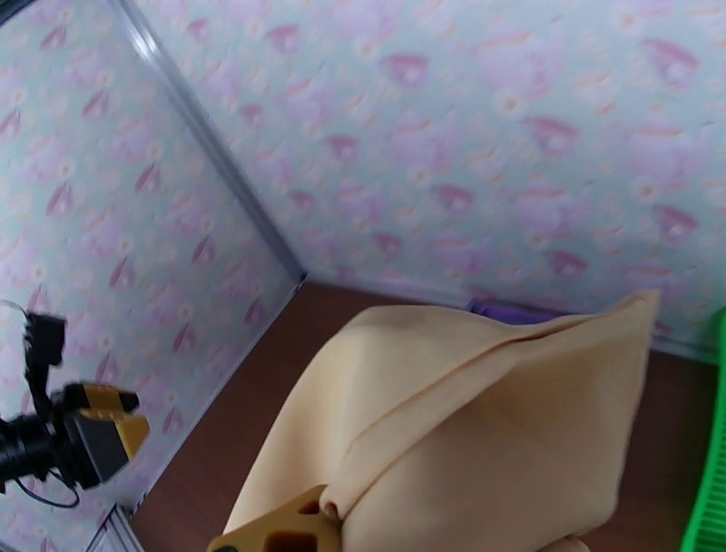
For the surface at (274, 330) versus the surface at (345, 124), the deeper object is the surface at (274, 330).
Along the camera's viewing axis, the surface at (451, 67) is 374 mm out.
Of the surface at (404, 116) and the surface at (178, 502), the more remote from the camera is the surface at (178, 502).
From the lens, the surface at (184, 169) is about 662 mm away.
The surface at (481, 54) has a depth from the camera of 338 mm.
